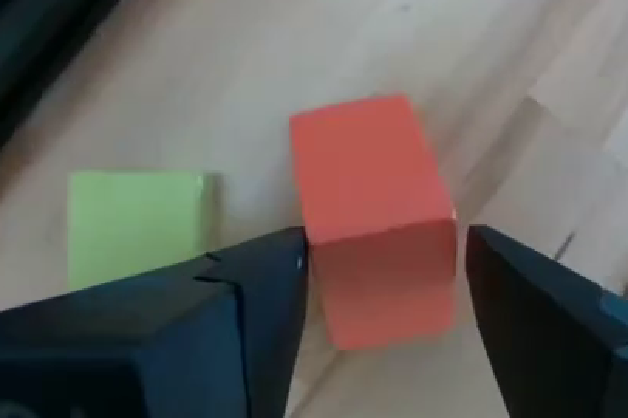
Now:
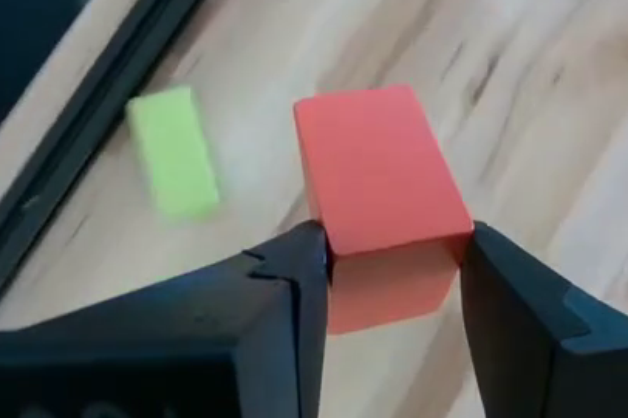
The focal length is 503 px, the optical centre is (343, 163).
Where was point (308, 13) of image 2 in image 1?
[224, 175]
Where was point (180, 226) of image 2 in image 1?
out of view
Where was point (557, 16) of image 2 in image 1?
out of view
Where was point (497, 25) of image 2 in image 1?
out of view
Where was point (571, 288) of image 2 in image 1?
on the gripper
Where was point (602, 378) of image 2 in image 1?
on the gripper
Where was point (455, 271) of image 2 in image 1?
on the gripper
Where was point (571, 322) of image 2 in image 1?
on the gripper
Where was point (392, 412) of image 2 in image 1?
out of view
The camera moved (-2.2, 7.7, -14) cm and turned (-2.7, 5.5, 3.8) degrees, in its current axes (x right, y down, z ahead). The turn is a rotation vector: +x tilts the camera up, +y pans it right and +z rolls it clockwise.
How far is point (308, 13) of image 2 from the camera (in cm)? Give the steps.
Same point in image 1: (224, 175)
Lens distortion: small
Corrected for the turn = (224, 175) rotated by (2.7, -5.5, -3.8) degrees = (172, 161)
Shift in y = 161 - 13 = 148 px
Pixels from centre = 161 - 163 = -2 px
Depth = (focal length · move down - pixels from centre · move ahead) / shift = (503 · 7.7 - (-2) · (-14)) / 148 = (3873.1 - 28) / 148 = 3845.1 / 148 = 26.0 cm
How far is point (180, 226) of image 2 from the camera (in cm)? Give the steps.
Same point in image 1: out of view, so can't triangulate
Depth by eye ≈ 24.9 cm
